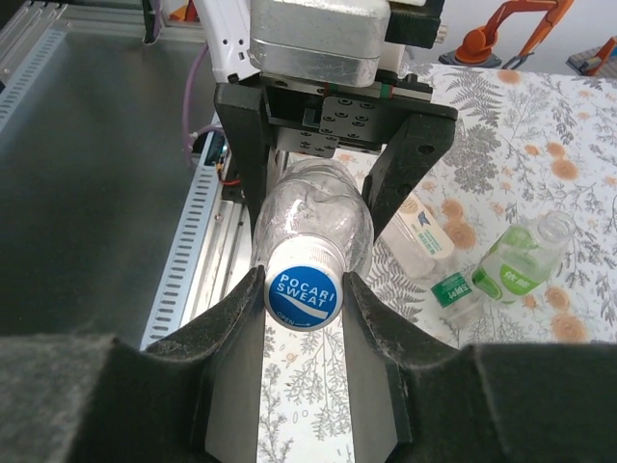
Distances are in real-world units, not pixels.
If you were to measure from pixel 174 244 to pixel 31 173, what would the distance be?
10.54 inches

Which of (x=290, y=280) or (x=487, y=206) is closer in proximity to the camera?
(x=290, y=280)

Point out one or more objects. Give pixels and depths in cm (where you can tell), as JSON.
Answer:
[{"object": "blue cap", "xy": [304, 292]}, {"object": "translucent green bottle", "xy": [521, 261], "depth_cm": 38.3}, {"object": "whitish bottle", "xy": [424, 232], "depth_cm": 45.5}, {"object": "clear bottle", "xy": [313, 217]}]

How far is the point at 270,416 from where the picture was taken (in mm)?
58

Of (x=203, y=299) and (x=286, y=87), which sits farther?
(x=203, y=299)

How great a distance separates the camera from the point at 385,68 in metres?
0.17

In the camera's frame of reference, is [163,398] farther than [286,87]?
No

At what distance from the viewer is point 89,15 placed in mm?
767

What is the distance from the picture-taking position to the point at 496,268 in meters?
0.41

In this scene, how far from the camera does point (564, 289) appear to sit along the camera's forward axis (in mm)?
486

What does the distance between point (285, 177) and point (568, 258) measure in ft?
1.58

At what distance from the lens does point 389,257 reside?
0.51 metres

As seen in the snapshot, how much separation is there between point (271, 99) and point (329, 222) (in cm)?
7.7

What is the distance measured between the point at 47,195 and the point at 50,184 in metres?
0.02

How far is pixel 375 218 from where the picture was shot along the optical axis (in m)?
0.22

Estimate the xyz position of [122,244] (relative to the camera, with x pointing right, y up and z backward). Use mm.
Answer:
(-254, -20, -512)

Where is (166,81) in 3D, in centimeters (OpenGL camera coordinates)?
(-25.7, 26.5, -67.3)

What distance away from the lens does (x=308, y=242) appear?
14.5 cm
